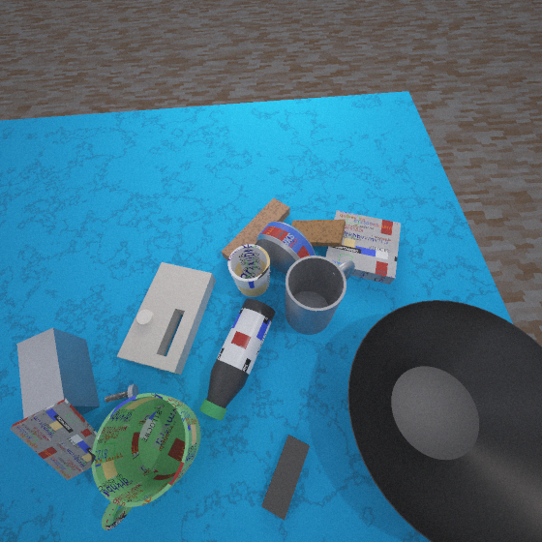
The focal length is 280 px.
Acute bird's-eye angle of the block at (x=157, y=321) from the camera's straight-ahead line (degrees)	18°
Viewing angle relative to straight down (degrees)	26°
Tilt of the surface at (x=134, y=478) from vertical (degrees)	7°
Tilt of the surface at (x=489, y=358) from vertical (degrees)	47°
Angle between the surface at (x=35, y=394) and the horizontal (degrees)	0°
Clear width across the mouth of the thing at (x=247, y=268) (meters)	0.049 meters
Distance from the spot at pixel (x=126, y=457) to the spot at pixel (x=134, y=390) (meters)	0.072 meters
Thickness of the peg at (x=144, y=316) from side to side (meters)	0.021 meters
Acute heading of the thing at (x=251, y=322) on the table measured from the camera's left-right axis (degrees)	67°
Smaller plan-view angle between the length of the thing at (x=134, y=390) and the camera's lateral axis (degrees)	14°
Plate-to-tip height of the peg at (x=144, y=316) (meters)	0.007 meters
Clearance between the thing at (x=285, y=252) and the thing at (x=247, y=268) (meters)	0.008 meters
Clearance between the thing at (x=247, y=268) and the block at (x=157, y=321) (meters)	0.031 meters
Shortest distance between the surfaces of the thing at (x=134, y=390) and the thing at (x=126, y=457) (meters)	0.021 meters
